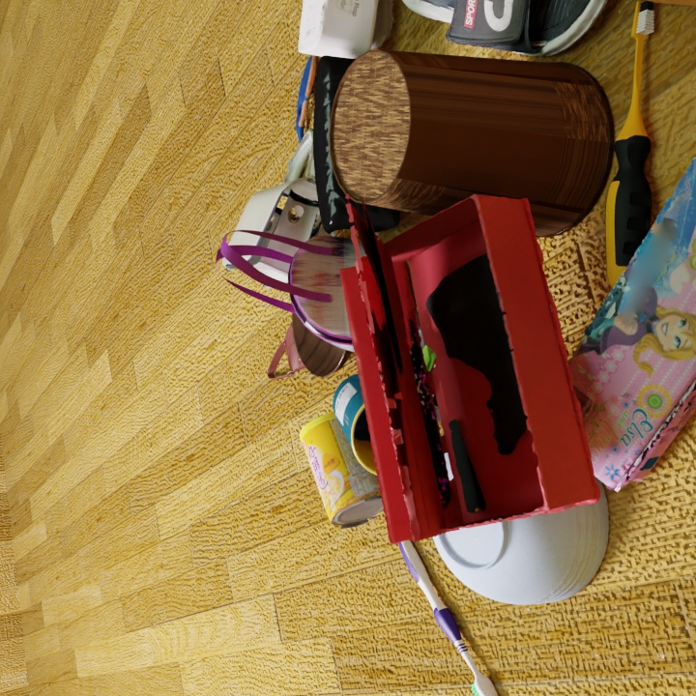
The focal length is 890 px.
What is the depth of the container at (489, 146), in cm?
63.6
